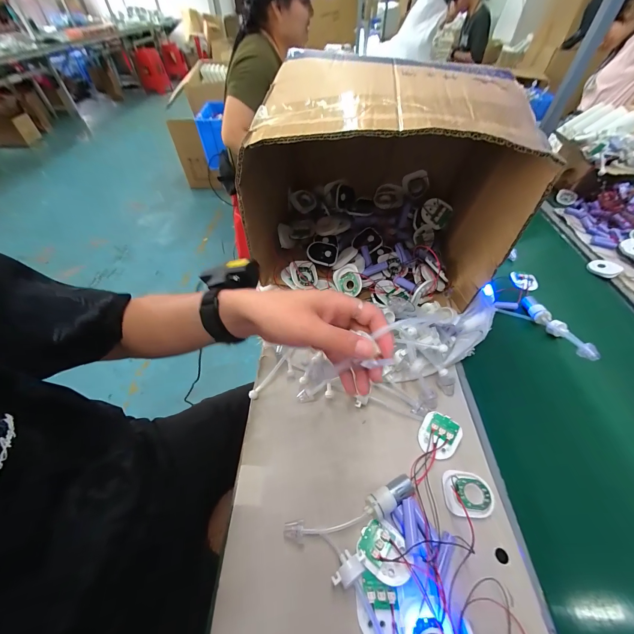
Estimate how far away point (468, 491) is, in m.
0.332
